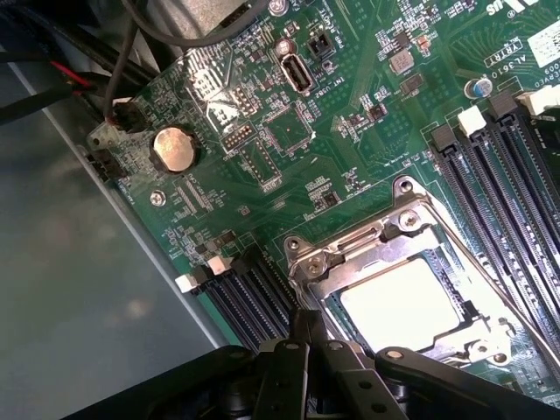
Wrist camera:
Operator: Along the camera's left-right direction, which way would the coin battery near (172,149) have to move to get farther from the cpu: right or left?
[a] left
[b] right
Robot: a
Operator: If the arm was aimed at the coin battery near (172,149) but stopped at the cpu, on which side of its target did it miss, left or right?
[a] left
[b] right
Robot: b
